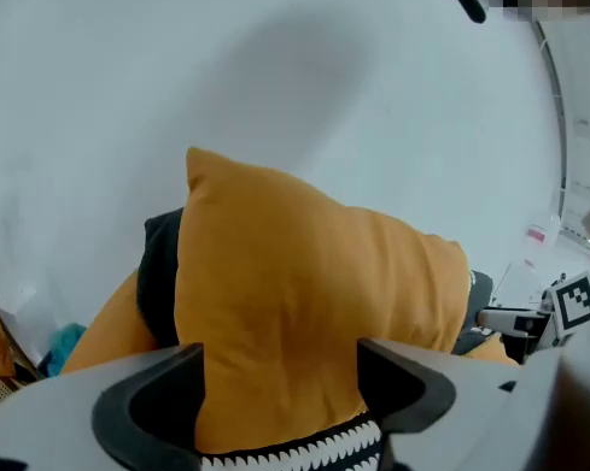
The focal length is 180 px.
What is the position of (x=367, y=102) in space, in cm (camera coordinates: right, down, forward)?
(13.0, -24.1, 28.5)

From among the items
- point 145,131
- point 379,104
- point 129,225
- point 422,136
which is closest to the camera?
point 145,131

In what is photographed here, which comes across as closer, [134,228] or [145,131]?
[145,131]

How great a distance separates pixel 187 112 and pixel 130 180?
0.136 meters

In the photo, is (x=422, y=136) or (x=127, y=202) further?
(x=422, y=136)

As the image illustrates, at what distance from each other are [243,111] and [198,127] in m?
0.069

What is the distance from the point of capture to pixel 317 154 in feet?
0.969

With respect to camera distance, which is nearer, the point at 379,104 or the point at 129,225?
the point at 129,225

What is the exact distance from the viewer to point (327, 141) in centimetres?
29.2

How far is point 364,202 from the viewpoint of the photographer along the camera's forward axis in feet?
1.155

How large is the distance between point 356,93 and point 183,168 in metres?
0.312

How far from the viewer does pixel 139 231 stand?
249mm

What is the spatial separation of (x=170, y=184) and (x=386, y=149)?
38.7cm

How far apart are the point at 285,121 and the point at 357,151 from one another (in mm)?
138

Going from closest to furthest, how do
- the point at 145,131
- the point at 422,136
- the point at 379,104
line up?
the point at 145,131, the point at 379,104, the point at 422,136

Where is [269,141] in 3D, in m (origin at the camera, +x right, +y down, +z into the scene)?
(-0.038, -0.146, 0.268)

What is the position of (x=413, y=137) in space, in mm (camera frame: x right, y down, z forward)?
(249, -211, 333)

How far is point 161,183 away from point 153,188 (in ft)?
0.048

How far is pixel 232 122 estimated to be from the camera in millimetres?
243

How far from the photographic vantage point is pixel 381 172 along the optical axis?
1.115ft

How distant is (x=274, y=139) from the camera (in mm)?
269

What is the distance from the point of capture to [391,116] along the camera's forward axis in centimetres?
30.5

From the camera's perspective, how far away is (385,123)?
1.008 feet
